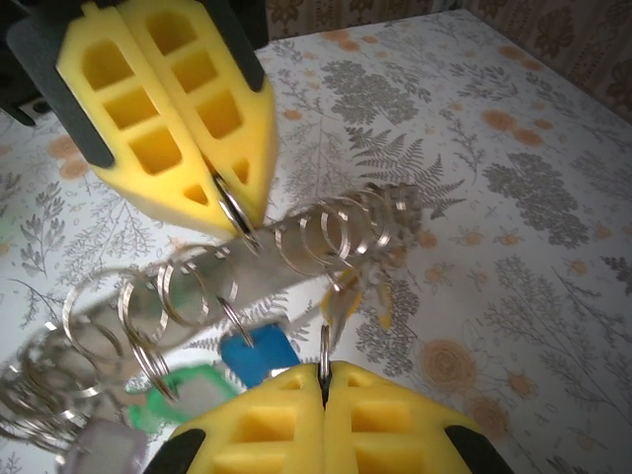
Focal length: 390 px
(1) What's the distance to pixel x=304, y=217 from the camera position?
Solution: 0.113 m
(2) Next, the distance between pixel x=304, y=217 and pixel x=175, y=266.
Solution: 0.038 m
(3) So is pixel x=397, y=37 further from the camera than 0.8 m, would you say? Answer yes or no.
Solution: no
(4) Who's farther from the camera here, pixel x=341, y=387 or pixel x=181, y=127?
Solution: pixel x=181, y=127
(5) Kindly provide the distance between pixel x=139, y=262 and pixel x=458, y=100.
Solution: 0.420 m
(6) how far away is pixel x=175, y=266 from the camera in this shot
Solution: 0.101 m
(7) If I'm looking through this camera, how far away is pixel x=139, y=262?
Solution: 0.328 m
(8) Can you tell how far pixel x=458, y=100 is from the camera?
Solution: 0.492 m
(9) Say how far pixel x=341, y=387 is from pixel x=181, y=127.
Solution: 0.073 m
